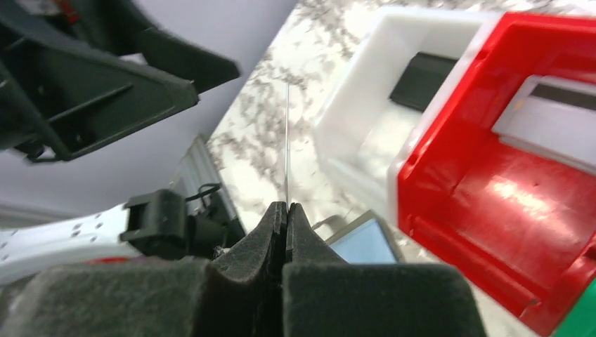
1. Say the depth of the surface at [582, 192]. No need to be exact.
I'd say 215 mm.
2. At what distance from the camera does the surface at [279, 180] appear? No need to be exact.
That's 454 mm.
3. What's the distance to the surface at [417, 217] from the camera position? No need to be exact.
248 mm from the camera.
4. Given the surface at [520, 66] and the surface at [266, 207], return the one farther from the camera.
The surface at [266, 207] is more distant.
